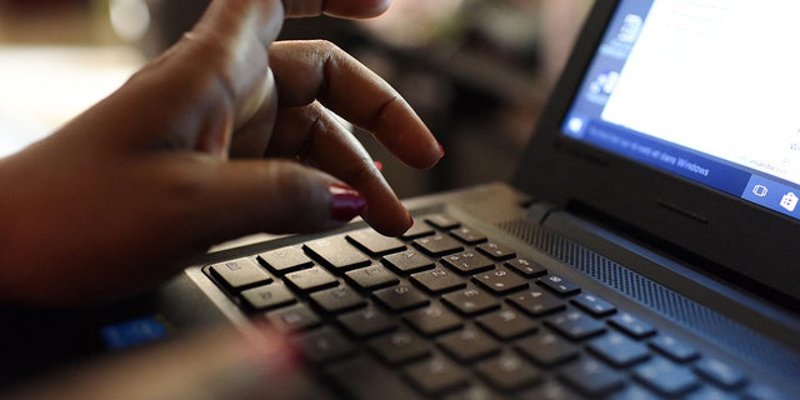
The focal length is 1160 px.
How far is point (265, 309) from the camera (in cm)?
36.5
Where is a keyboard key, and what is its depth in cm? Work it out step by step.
Pixel: (336, 253)
Edge pixels: (303, 245), (369, 263)
Apparent size = √((369 - 303)² + (263 - 245)²) = 68 px
Actual size ≈ 2.4 cm
Depth = focal length × actual size / apparent size = 1160 × 2.4 / 68 = 40.9 cm
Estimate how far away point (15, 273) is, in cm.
34.8
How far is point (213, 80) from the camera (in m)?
0.345
